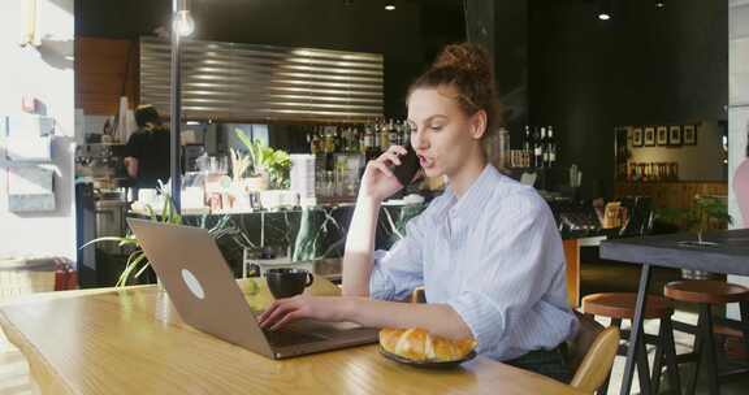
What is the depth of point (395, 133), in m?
7.55
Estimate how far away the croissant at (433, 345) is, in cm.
112.3
